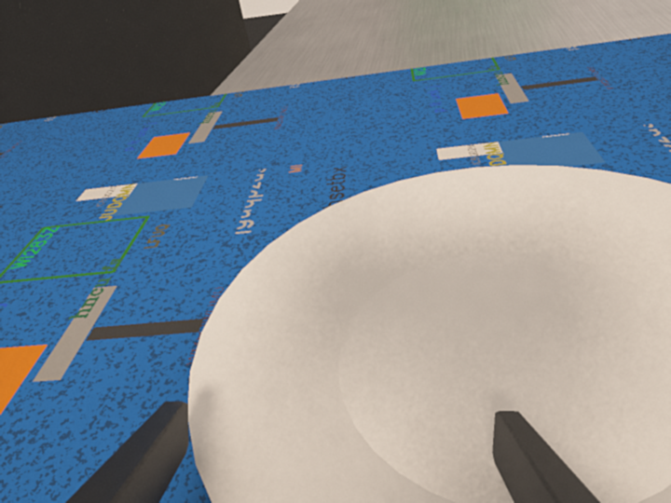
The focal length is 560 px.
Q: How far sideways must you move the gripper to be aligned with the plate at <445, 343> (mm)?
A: right 25
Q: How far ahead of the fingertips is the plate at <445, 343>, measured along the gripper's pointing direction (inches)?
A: 1.3
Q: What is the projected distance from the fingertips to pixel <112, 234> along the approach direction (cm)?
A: 11.4
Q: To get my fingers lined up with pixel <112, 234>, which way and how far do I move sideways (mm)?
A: left 88
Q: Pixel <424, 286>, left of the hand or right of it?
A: right
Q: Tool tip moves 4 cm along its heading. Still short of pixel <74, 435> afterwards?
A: No
